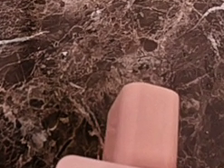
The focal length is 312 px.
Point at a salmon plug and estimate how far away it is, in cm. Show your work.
Pixel: (141, 124)
Endpoints: (107, 121), (178, 130)
Span in pixels = sqrt((178 - 107)^2 + (130 - 121)^2) = 72 px
Real span ≈ 3.1 cm
Depth = focal length * real span / span in pixels = 312 * 3.1 / 72 = 13.4 cm
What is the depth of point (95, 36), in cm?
26.6
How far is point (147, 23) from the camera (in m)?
0.283
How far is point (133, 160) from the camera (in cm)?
12.0
